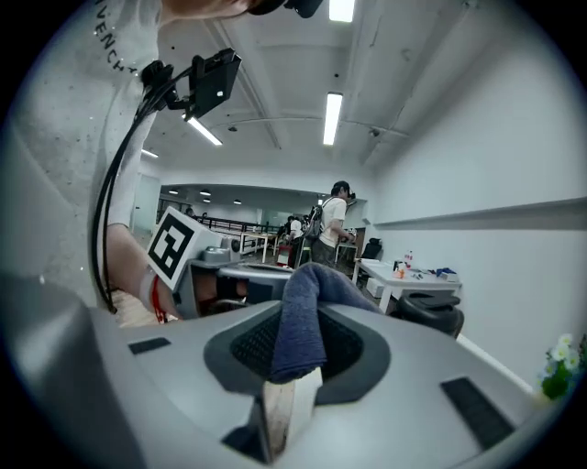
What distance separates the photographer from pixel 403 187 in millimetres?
2159

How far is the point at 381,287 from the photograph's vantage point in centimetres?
225.5

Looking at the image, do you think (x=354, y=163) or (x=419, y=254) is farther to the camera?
(x=354, y=163)

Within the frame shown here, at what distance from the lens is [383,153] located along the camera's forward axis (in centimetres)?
266.9

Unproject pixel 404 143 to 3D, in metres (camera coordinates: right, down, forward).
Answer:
(2.056, -1.713, 1.978)

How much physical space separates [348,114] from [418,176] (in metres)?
1.566

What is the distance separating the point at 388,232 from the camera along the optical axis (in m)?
2.713

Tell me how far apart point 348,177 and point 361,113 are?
1847 millimetres

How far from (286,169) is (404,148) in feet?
9.360

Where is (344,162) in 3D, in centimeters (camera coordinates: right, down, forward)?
(129.5, -194.1, 349.1)

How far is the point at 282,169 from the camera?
3.644m

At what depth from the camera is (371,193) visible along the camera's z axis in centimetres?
346.8

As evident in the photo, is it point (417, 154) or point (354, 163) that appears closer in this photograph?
point (417, 154)

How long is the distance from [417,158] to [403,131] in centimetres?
63.2

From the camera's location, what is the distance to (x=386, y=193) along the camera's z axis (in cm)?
277.3

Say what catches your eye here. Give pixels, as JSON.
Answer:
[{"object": "cloth", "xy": [298, 321]}, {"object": "kettle", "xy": [431, 312]}]

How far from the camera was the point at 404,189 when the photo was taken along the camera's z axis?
209.6 cm
